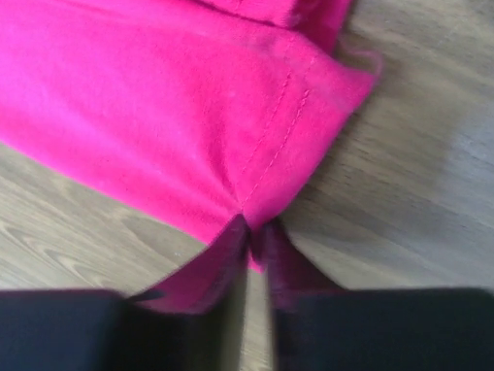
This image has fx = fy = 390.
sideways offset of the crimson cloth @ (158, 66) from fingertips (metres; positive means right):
-0.03
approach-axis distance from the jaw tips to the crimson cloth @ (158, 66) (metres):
0.03
